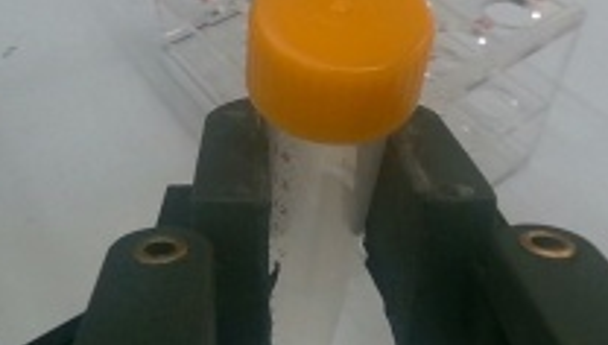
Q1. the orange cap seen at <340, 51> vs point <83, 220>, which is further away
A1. Point <83, 220> is the more distant one.

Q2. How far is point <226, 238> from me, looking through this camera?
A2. That's 0.069 m.

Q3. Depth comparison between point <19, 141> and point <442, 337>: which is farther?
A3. My answer is point <19, 141>.

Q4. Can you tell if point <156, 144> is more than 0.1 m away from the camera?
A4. yes

